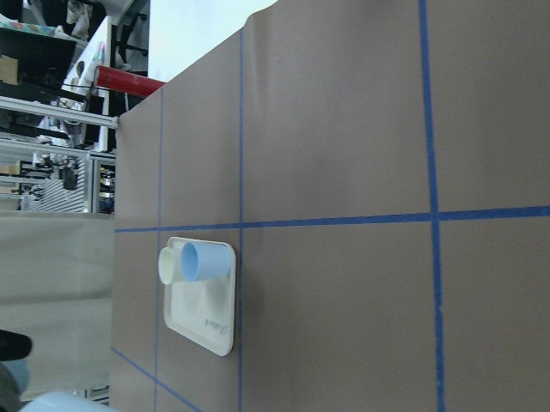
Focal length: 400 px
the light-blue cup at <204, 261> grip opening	68 mm
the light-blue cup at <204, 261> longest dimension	96 mm
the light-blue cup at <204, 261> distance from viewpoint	723 mm
